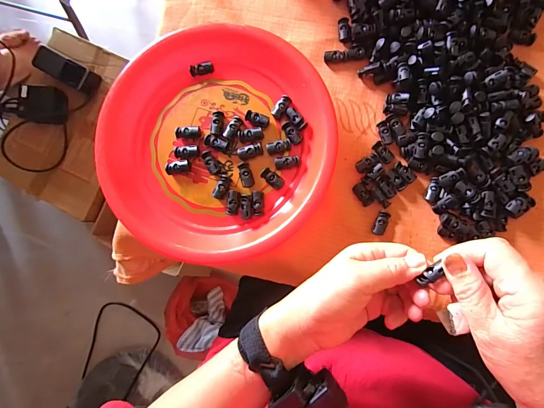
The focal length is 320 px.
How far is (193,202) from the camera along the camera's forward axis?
374mm

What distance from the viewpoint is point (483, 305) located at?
0.712 ft

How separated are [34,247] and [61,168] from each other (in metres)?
0.387

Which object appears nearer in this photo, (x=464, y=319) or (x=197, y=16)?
(x=464, y=319)

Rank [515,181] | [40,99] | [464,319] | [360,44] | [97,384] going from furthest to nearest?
[97,384] > [40,99] > [360,44] > [515,181] > [464,319]

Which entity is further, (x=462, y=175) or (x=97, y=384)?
(x=97, y=384)

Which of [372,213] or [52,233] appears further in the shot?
[52,233]

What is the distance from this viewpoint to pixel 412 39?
1.125ft

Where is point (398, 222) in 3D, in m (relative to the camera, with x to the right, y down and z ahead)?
(0.142, 0.020, 0.350)

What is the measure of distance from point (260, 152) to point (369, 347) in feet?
0.828

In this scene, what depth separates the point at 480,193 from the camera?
32.7 centimetres

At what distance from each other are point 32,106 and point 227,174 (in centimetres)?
65.4

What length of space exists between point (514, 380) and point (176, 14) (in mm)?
507

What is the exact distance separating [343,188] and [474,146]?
0.146 metres

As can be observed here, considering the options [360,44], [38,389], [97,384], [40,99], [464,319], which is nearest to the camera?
[464,319]

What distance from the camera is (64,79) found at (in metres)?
0.762

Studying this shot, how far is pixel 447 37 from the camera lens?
0.331 metres

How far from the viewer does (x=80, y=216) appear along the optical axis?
0.764 m

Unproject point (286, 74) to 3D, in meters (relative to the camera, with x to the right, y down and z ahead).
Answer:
(0.017, -0.145, 0.361)

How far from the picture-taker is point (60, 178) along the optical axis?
30.89 inches

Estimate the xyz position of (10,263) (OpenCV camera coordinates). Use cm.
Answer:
(-76.0, 17.5, 100.2)

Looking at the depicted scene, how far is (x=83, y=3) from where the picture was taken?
1.132 m

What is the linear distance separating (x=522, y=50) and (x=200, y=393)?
18.99 inches
